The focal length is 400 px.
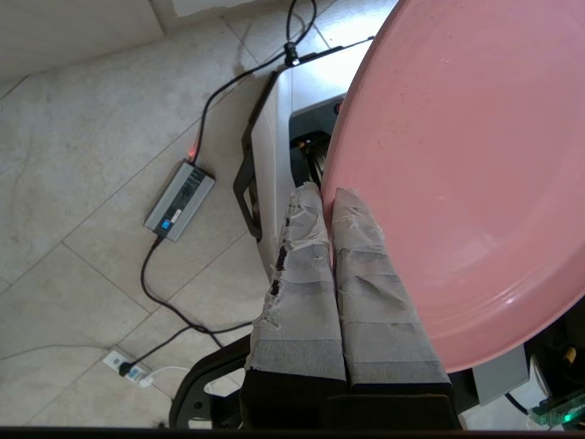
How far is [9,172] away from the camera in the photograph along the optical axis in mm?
984

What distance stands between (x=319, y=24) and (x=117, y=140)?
0.611m

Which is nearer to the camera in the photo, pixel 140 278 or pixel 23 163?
pixel 23 163

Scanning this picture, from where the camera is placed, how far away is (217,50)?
3.329ft

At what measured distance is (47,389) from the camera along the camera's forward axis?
1184mm

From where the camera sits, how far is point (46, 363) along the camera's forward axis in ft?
3.805

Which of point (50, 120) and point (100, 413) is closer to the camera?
point (50, 120)

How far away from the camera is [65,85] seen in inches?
37.65

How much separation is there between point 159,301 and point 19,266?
38.2 cm

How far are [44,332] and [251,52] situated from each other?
0.981m

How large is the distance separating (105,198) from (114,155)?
0.394ft

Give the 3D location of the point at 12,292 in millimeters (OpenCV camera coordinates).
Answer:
(-769, 202, 1075)

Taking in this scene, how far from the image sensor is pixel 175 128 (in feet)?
3.437

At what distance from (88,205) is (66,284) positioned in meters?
0.243

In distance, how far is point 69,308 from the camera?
3.696ft

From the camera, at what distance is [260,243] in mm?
1036

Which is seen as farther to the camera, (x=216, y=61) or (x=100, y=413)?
(x=100, y=413)

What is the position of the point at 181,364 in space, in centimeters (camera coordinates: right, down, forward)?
(-35.9, 47.0, 126.8)

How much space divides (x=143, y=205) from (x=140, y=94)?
0.292m

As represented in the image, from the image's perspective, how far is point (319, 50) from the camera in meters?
1.074

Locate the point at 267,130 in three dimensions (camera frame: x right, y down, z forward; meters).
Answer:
(-0.055, -0.199, 0.885)
